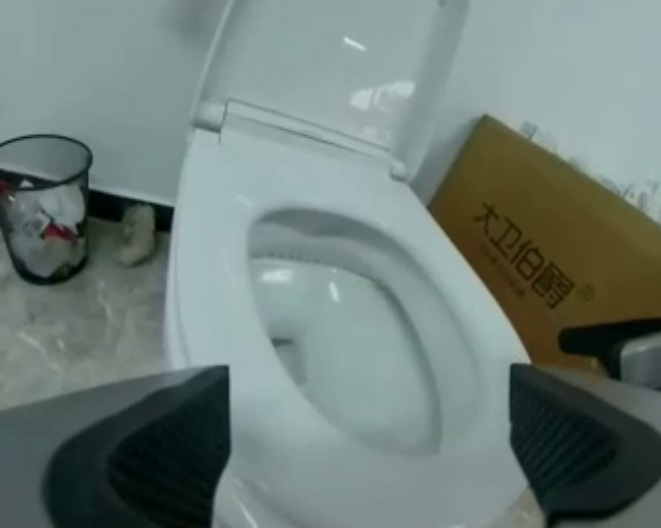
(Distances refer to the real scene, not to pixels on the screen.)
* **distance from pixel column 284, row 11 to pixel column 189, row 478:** 517 millimeters
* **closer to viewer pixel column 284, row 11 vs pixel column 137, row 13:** pixel column 284, row 11
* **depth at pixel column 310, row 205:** 387 millimeters
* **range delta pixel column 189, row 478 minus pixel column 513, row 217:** -572 millimeters
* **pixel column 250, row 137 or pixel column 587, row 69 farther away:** pixel column 587, row 69
